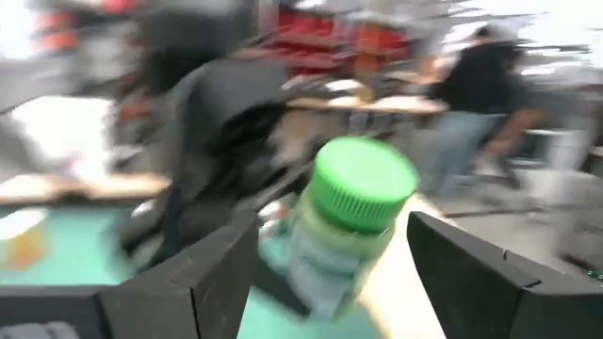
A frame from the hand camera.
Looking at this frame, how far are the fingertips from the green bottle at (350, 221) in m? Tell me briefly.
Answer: The fingertips are 0.017 meters from the green bottle at (350, 221).
